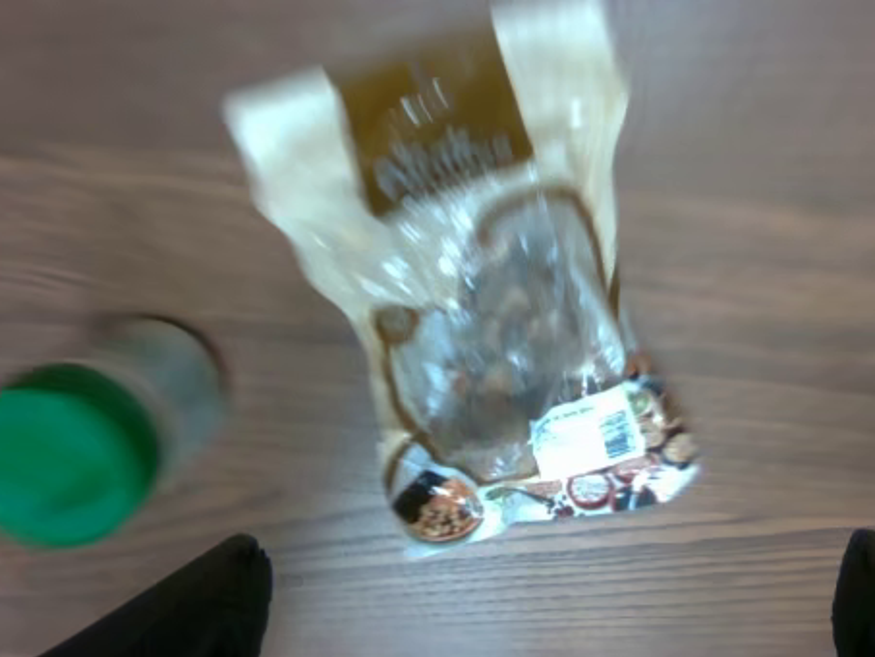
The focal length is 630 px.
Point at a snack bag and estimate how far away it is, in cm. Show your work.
Location: (431, 161)
Edges: (411, 55), (566, 517)
Apparent span = sqrt((566 - 411)^2 + (517 - 55)^2) = 487 px
Real span: about 21.3 cm
Depth = focal length * real span / apparent span = 630 * 21.3 / 487 = 27.6 cm
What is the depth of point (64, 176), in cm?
26.9
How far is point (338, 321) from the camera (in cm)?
29.4
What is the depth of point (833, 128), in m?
0.267
